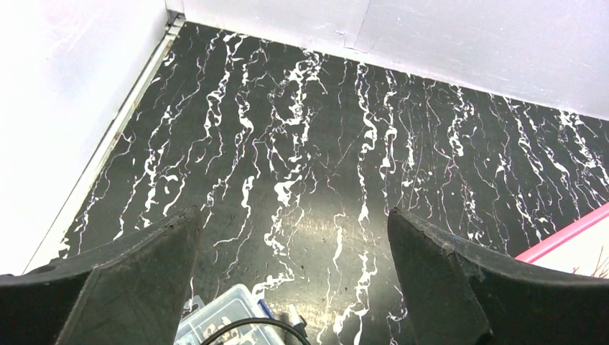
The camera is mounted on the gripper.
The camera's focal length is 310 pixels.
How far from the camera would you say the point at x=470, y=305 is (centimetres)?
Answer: 7.5 cm.
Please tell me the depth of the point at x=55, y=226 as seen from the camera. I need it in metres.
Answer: 0.383 m.
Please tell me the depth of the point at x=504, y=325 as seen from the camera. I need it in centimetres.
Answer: 6.3 cm.
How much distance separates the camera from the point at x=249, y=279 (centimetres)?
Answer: 38.9 cm.
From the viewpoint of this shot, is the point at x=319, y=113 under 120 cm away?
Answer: Yep.
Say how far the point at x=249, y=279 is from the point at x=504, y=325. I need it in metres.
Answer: 0.357 m.
